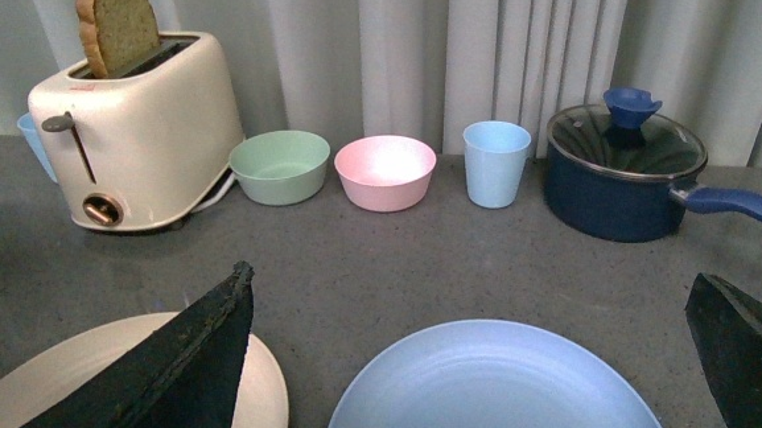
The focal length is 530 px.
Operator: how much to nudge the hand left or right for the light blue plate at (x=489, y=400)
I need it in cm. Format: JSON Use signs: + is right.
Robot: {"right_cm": 4.0}
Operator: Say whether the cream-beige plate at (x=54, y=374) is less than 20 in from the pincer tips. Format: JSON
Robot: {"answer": true}
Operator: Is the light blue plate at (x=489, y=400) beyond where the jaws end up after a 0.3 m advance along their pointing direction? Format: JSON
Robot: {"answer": false}
